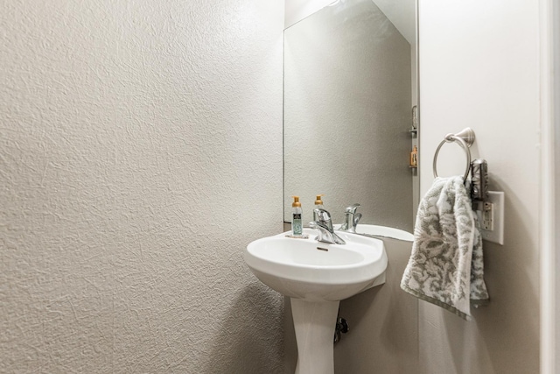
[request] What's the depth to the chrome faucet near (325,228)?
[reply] 112 cm
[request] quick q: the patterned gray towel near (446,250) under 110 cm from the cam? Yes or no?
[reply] Yes
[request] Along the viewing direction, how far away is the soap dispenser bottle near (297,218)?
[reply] 121 cm
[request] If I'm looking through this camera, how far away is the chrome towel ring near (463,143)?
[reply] 77 cm
